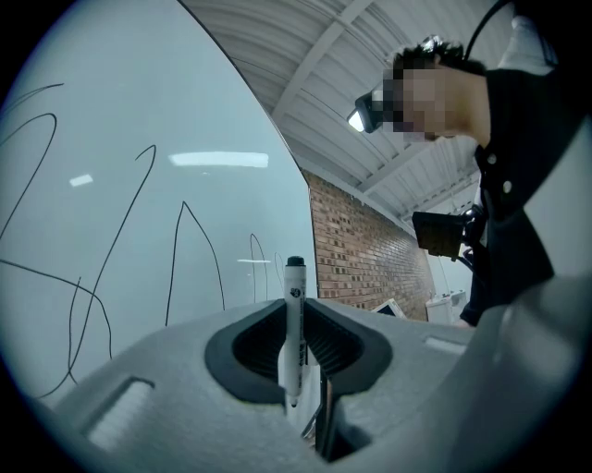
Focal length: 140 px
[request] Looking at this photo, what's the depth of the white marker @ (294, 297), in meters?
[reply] 0.100 meters, roughly.
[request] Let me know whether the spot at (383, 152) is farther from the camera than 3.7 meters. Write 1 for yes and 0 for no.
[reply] 0
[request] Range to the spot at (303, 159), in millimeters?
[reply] It's 1595 millimeters away.
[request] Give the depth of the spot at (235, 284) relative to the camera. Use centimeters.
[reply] 15.5 centimeters.
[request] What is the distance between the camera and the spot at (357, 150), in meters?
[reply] The camera is 1.656 meters from the spot at (357, 150).
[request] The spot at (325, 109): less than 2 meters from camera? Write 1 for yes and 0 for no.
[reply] 1
